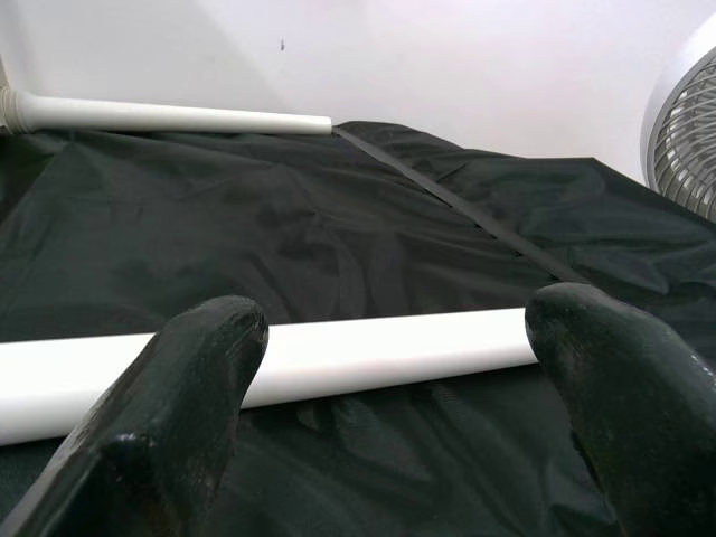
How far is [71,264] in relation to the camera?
0.232 metres

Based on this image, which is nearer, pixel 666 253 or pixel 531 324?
pixel 531 324

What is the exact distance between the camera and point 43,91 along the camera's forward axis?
0.549 m

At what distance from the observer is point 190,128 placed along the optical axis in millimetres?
564

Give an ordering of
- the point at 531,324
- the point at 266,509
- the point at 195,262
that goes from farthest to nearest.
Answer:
1. the point at 195,262
2. the point at 266,509
3. the point at 531,324

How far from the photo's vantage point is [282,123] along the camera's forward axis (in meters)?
0.608

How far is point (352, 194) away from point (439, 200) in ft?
0.237

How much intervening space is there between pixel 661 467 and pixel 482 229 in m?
0.277

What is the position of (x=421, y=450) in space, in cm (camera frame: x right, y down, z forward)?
(2.2, 6.4, 15.0)

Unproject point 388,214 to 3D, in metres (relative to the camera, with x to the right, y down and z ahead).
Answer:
(0.026, -0.034, 0.341)

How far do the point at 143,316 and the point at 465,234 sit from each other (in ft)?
0.703

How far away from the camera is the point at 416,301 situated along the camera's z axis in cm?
23.5

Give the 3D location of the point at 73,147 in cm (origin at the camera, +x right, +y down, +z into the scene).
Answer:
(-27.4, -11.0, 43.9)

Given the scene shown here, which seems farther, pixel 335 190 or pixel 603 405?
pixel 335 190

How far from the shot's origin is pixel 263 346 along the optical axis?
98 mm

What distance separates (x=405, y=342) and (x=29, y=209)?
0.267 metres

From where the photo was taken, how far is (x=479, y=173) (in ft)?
1.376

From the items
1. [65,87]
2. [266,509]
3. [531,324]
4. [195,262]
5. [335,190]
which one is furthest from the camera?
[65,87]

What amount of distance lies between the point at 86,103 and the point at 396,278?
0.460 meters

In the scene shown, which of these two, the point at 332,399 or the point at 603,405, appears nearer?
the point at 603,405

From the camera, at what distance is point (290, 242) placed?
279 millimetres

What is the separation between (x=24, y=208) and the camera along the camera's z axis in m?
0.295

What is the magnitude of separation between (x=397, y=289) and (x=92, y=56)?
535mm
